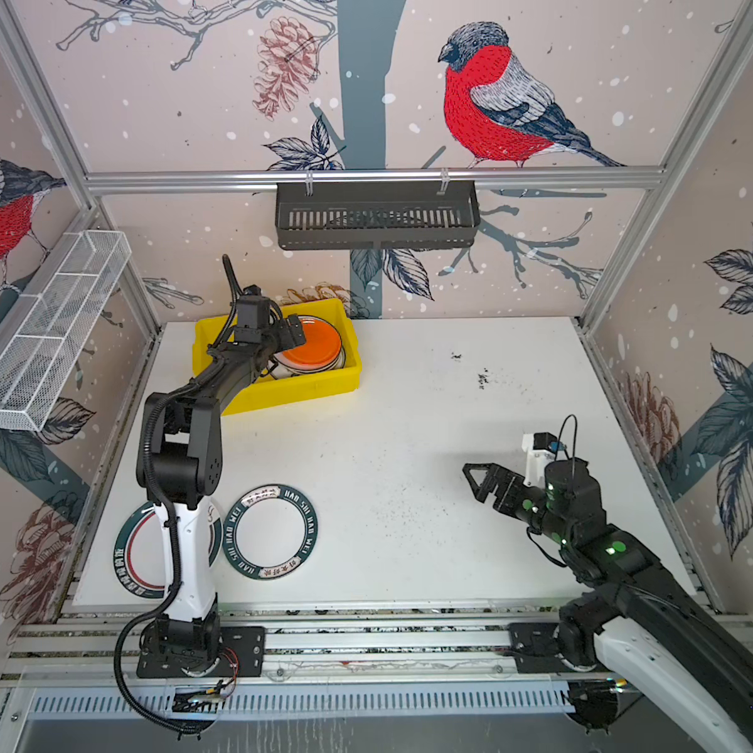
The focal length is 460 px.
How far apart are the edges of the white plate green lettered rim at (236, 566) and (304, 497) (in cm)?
17.4
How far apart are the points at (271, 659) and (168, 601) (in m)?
0.235
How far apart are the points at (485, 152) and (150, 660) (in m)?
1.124
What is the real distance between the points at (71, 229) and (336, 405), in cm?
67.2
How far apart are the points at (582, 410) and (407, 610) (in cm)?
61.5
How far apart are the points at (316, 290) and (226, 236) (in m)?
0.270
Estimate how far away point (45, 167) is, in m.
0.881
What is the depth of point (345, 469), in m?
0.972
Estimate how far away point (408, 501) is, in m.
0.922
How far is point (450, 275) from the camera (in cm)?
119.6
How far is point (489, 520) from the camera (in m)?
0.883
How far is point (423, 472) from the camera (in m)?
0.962
